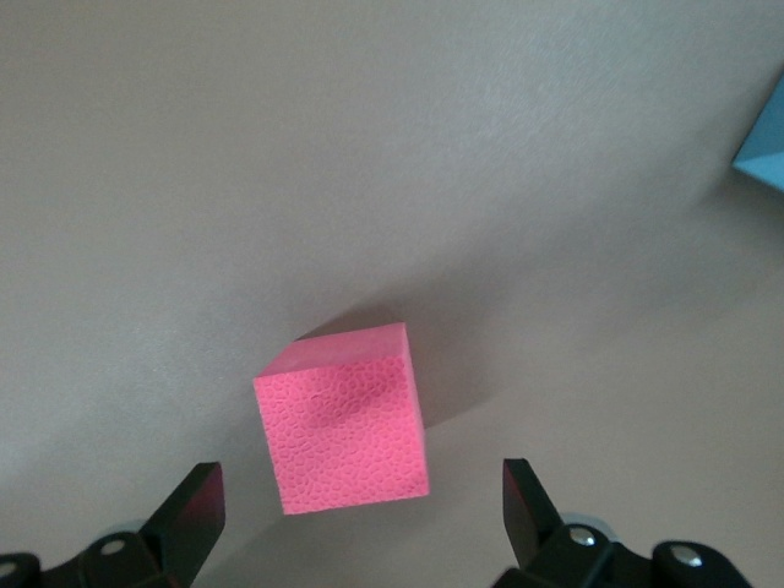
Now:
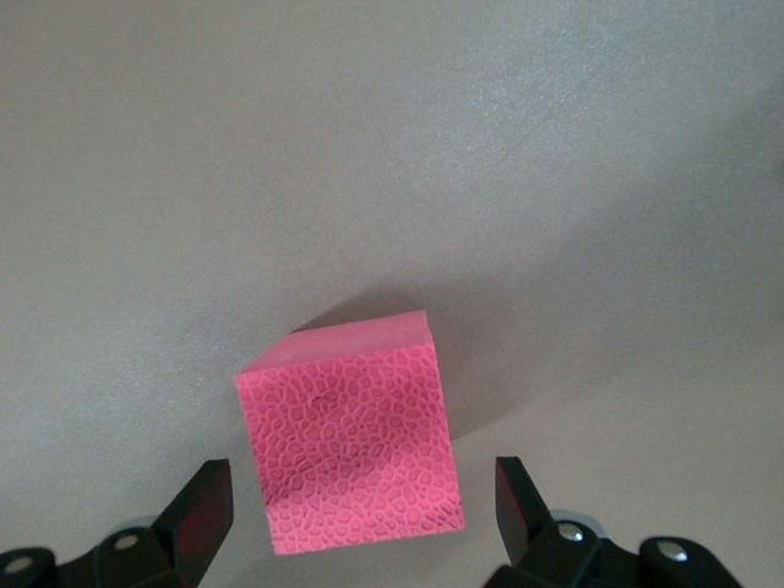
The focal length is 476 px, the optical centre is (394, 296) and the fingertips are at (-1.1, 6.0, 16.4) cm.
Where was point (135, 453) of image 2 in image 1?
[168, 439]
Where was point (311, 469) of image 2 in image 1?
[311, 450]
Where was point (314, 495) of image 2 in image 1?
[313, 469]
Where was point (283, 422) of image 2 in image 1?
[289, 414]
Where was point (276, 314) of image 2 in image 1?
[283, 325]
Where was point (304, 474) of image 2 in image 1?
[305, 453]
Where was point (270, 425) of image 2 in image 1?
[279, 417]
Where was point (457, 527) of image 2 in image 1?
[423, 493]
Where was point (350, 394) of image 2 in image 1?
[340, 393]
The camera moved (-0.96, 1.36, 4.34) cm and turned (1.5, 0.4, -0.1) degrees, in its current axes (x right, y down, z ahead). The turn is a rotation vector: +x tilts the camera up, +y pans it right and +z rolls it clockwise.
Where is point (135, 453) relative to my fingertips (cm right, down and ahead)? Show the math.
Match in image 1: (168, 439)
Lens distortion: small
Without the rotation = (168, 439) rotated by (-1.5, -0.4, 0.1) degrees = (162, 453)
Parallax in x = 162 - 135 = 27 px
Pixels from centre = 162 - 394 = -232 px
Depth = (focal length * move right - pixels from centre * move ahead) / parallax = (476 * (-0.96) - (-232) * 4.34) / 27 = (-456.96 - (-1006.88)) / 27 = 549.92 / 27 = 20.4 cm
Right of the camera ≈ -11.2 cm
Down from the camera ≈ 6.9 cm
Offset = (right, down, depth) - fingertips = (-11.2, 6.9, 20.4) - (-1.1, 6.0, 16.4) = (-10.1, 0.9, 4.0) cm
Would the fingertips close on that exact spot? no
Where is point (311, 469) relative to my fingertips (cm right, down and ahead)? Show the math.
Match in image 1: (311, 450)
Lens distortion: small
Without the rotation = (311, 450) rotated by (-1.5, -0.4, 0.1) degrees = (307, 464)
Parallax in y = 464 - 469 = -5 px, too small to triangulate
Depth by eye ≈ 14.5 cm
Right of the camera = (x - centre x) * depth / focal length = (311 - 394) * 14.5 / 476 = -2.5 cm
Down from the camera = (y - centre y) * depth / focal length = (469 - 296) * 14.5 / 476 = 5.3 cm
Offset = (right, down, depth) - fingertips = (-2.5, 5.3, 14.5) - (-1.1, 6.0, 16.4) = (-1.4, -0.7, -1.9) cm
Would the fingertips close on that exact spot? yes
